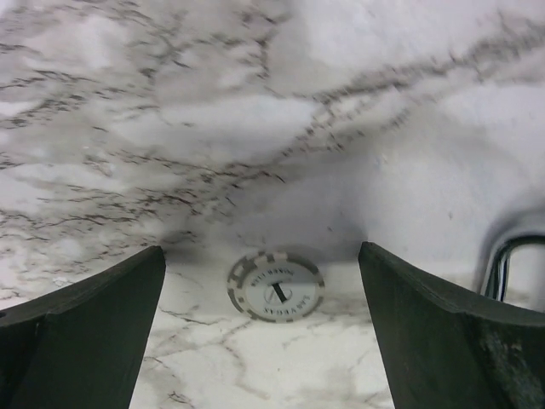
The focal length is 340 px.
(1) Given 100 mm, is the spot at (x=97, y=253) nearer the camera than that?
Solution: no
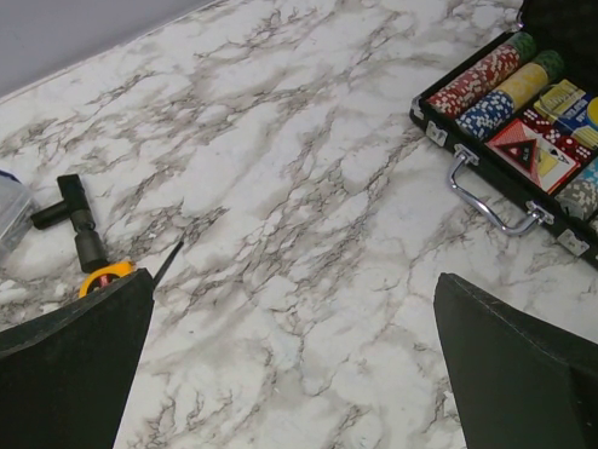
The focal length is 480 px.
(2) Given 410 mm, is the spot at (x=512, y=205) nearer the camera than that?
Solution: no
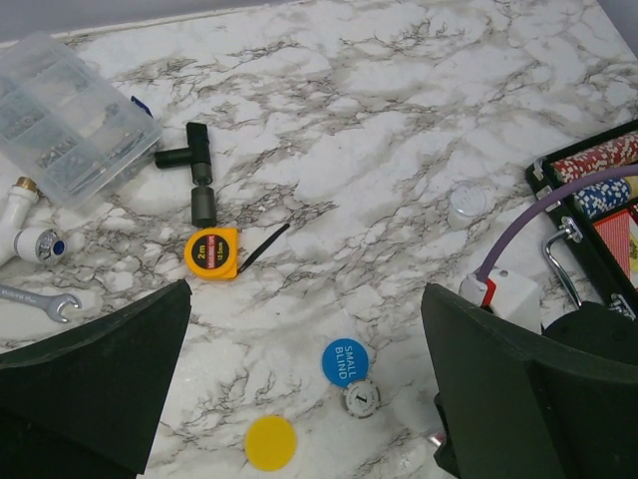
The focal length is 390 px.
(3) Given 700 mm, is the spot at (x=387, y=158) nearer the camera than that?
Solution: yes
